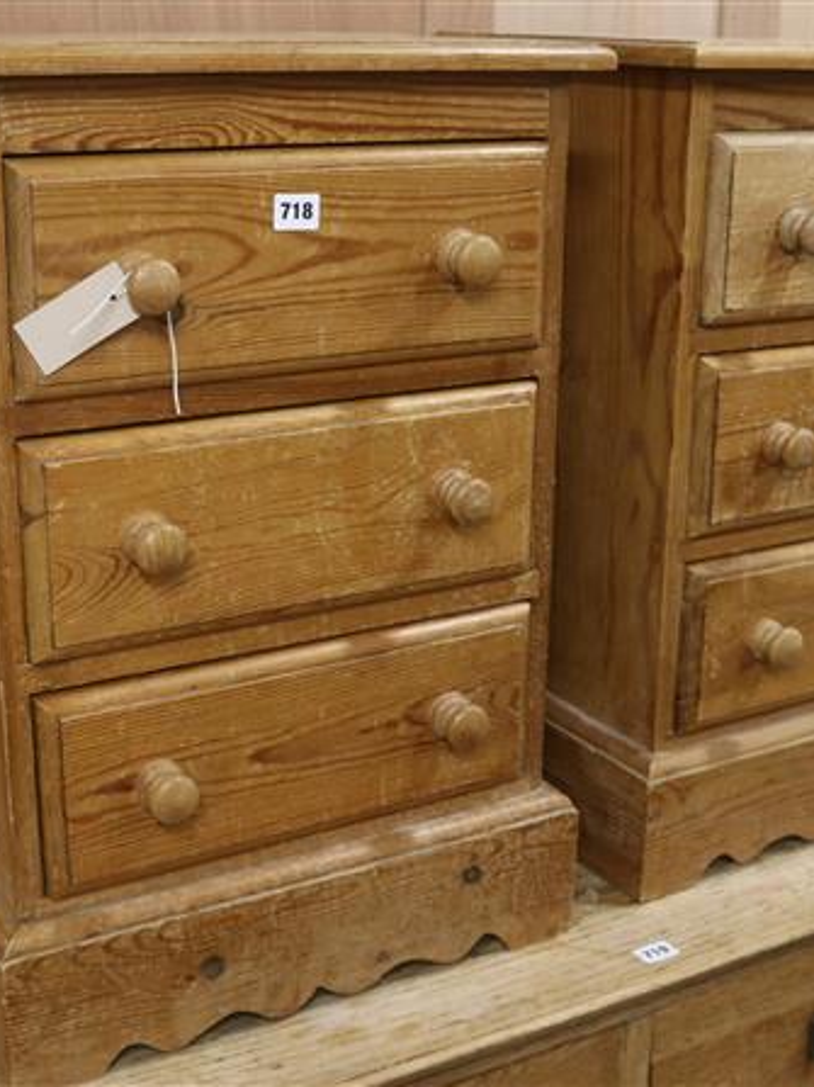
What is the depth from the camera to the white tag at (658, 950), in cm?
125.5
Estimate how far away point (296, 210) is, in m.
1.002
